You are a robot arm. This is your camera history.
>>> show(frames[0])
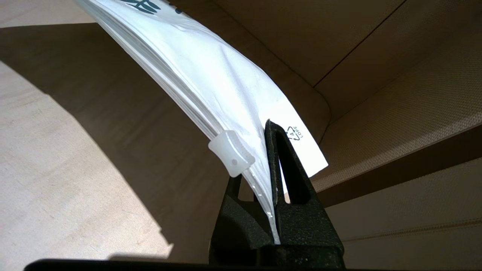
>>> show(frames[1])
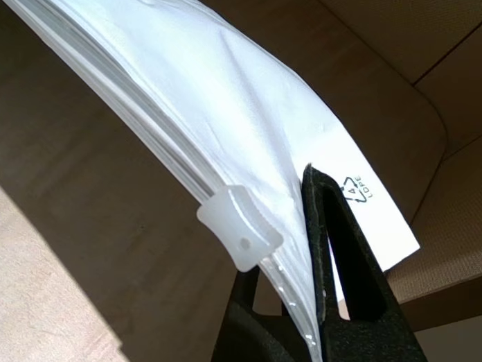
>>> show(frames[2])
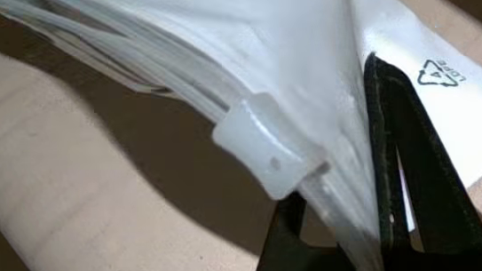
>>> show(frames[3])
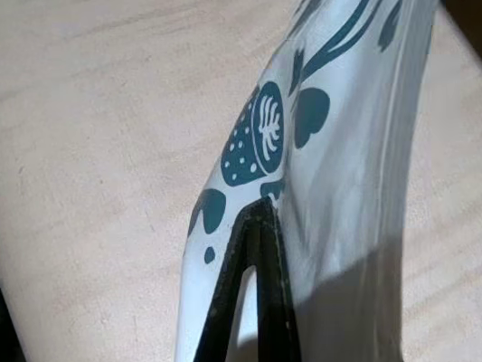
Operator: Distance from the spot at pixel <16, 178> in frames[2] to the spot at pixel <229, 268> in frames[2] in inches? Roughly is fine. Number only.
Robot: 4
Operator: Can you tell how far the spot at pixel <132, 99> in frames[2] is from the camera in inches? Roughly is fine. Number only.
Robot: 10
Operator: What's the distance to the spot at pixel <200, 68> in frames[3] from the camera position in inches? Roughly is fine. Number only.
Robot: 9
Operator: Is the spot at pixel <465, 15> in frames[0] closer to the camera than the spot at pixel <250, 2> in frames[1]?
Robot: Yes
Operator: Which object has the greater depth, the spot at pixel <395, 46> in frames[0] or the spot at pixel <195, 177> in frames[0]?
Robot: spot at pixel <395, 46> in frames[0]
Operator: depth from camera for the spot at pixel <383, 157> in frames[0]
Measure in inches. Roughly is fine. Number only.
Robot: 6
